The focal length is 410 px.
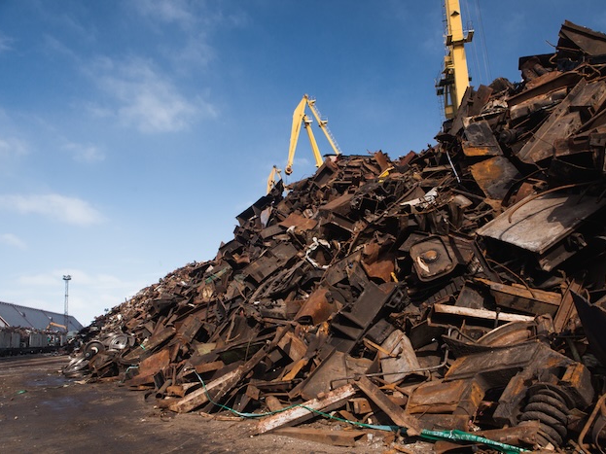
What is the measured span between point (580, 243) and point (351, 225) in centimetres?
535

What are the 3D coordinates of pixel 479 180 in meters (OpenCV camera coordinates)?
(3.14, -0.83, 7.23)

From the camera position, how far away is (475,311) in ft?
15.8

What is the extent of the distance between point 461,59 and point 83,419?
68.5 ft

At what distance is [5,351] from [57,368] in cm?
1332

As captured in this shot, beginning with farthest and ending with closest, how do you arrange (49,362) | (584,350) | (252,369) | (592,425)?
(49,362)
(252,369)
(584,350)
(592,425)

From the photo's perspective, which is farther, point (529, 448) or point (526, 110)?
point (526, 110)

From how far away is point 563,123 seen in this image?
6572mm

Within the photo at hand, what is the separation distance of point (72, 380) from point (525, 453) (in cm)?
1130

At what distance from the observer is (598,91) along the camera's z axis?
6610 mm

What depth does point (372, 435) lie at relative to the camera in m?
3.89

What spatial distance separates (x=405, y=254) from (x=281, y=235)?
646 cm

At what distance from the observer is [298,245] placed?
36.0ft

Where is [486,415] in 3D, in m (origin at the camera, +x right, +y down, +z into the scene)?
(1.66, 1.70, 3.65)

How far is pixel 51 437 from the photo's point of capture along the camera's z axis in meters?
5.10

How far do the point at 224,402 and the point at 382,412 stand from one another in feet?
8.36

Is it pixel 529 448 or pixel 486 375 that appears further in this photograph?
pixel 486 375

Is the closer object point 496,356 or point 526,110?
point 496,356

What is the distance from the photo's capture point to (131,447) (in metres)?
4.41

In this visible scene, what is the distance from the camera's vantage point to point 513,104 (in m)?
8.24

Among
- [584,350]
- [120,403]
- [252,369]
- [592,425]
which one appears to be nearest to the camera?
[592,425]

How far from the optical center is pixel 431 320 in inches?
198

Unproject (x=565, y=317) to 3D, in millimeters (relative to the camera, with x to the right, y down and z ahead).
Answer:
(2833, 976, 4349)
